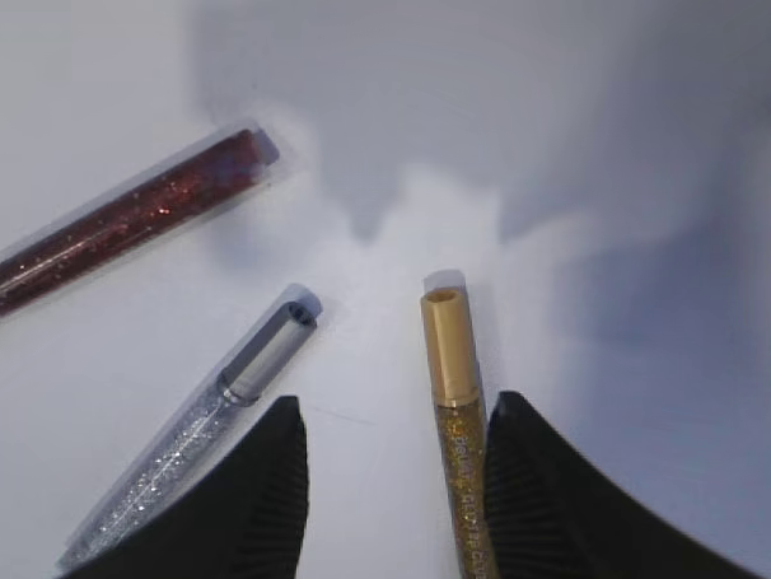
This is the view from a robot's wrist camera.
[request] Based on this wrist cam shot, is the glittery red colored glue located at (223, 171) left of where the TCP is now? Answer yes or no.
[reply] Yes.
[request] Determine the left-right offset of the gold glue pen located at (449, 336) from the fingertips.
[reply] It comes to 17 millimetres to the right.
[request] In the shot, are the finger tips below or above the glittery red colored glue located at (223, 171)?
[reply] In the shot, the finger tips are below the glittery red colored glue located at (223, 171).
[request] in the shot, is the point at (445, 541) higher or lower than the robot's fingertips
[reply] The point at (445, 541) is lower in the shot.
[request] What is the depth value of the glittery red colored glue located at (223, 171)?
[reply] It's roughly 164 millimetres from the lens.
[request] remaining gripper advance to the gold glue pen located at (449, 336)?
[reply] 53 millimetres forward.
